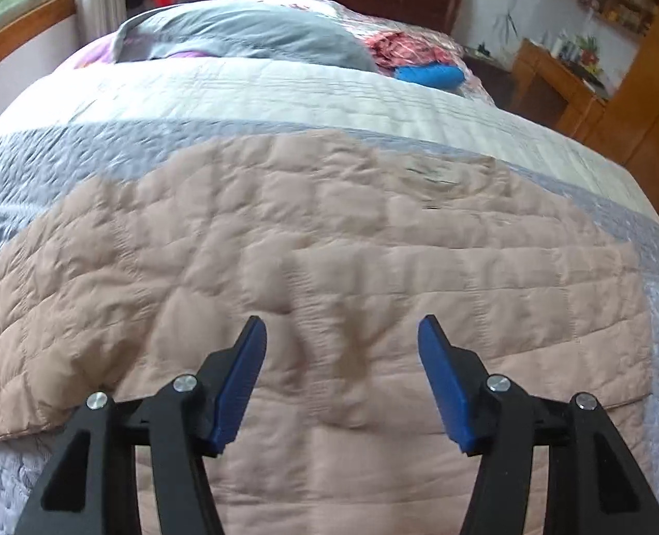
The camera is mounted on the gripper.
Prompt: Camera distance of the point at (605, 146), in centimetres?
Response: 126.0 cm

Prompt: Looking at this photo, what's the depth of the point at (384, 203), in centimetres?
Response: 27.2 cm

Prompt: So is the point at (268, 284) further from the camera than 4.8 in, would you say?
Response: yep

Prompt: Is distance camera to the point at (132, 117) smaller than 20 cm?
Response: nope

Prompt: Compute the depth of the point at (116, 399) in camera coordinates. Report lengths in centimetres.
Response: 14.9 cm

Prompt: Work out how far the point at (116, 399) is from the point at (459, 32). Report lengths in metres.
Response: 2.880 m

